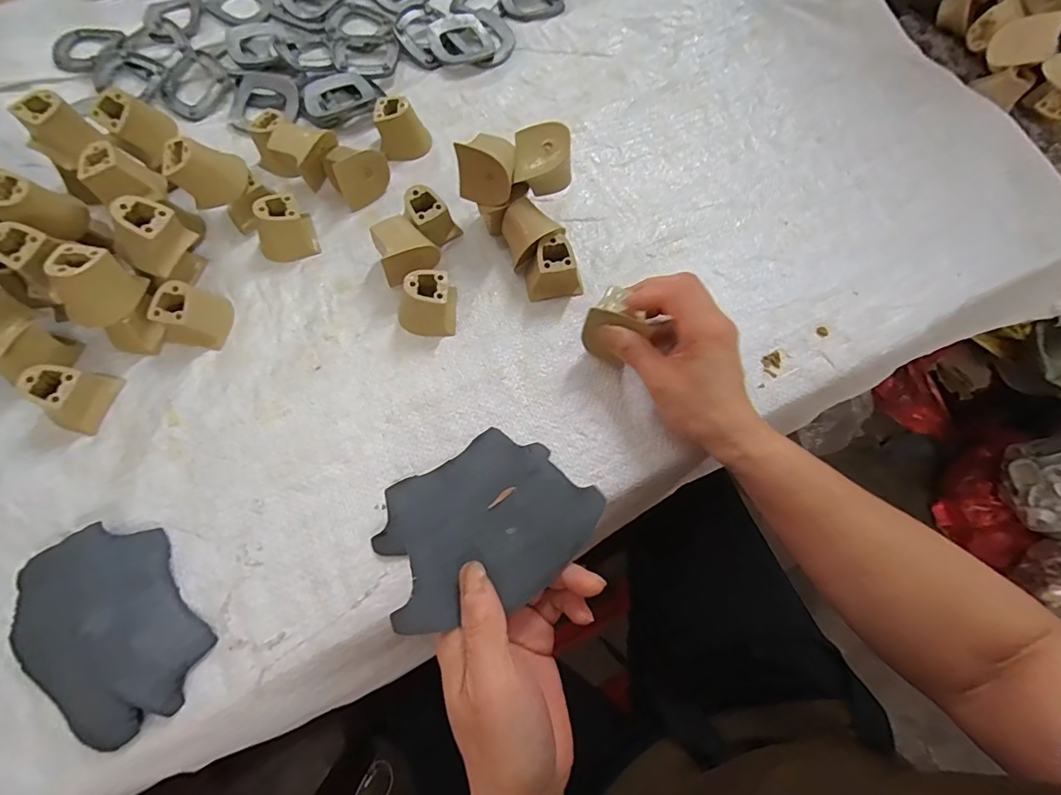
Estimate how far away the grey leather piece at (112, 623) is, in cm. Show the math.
Opposite edges: (66, 537), (170, 716)
Real size ~ 12.3 cm
Size in the image = sqrt((170 - 66)**2 + (716 - 537)**2) = 207 px
Focal length ~ 490 px
Distance from the camera = focal length * real size / size in the image = 490 * 12.3 / 207 = 29.1 cm
